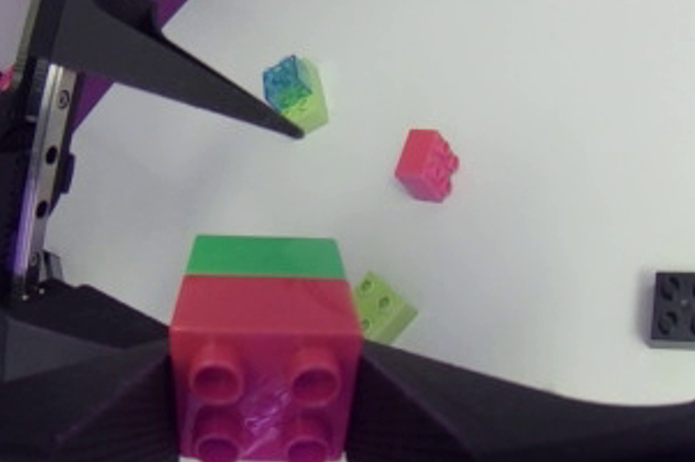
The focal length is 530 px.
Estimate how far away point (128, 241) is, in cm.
49.6
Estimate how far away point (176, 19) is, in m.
0.674
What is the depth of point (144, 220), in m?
0.492
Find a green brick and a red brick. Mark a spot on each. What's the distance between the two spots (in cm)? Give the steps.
Green brick: at (262, 255), depth ≈ 11.2 cm
Red brick: at (262, 393), depth ≈ 9.1 cm
Gap across the image ≈ 2.4 cm
Depth gap = 11.2 - 9.1 = 2.1 cm
Total distance = sqrt(gap across the image^2 + depth gap^2) = sqrt(2.4^2 + 2.1^2) = 3.2 cm
